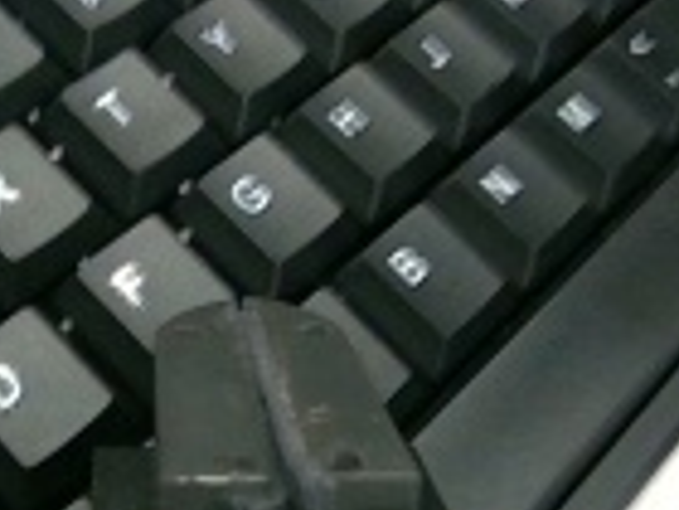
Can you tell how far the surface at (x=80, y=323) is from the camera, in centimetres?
11.2 cm

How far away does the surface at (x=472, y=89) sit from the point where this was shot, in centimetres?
14.7 cm

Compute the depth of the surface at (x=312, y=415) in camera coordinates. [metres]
0.082 m

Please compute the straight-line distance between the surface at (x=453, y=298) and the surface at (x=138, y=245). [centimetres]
3.8 cm

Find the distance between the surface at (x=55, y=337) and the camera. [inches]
4.3 in

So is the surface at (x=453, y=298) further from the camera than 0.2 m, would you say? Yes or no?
no

